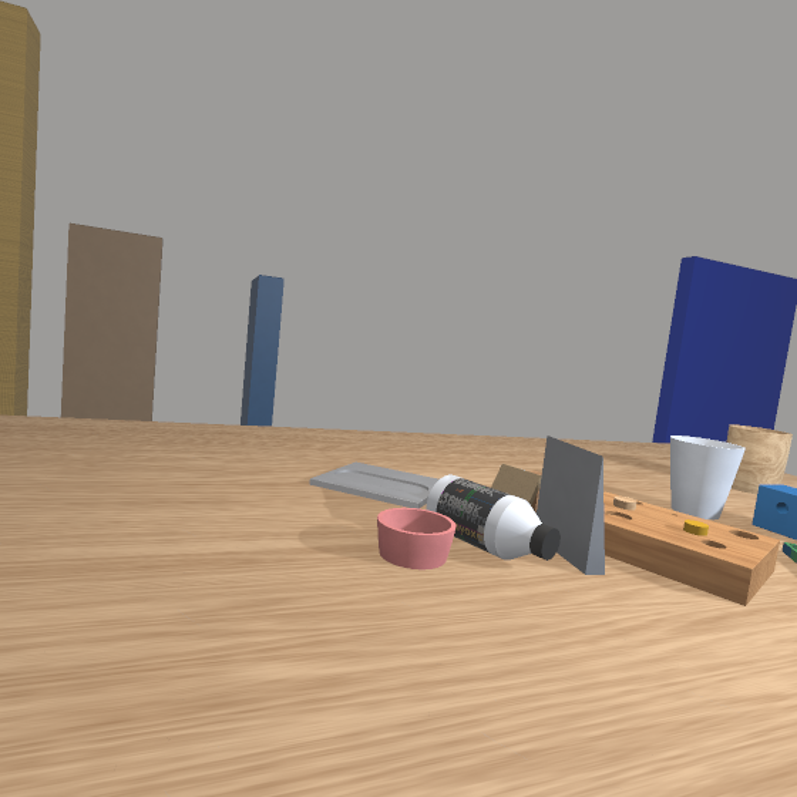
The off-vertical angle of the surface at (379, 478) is 88°.
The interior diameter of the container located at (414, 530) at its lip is 6.5 centimeters.
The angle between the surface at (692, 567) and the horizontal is 90°.
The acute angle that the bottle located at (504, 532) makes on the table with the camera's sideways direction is 49°.
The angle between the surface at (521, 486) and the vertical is 29°.
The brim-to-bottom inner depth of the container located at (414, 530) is 2.6 centimeters.
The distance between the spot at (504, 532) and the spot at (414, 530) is 9.1 centimeters.
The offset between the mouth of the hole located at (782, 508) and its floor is 2.2 centimeters.
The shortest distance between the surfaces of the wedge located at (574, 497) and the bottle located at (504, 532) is 2.9 centimeters.
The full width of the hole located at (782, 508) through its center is 1.5 centimeters.
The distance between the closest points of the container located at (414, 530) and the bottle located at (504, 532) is 1.4 centimeters.
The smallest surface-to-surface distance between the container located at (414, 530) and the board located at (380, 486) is 10.6 centimeters.
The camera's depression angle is 6°.
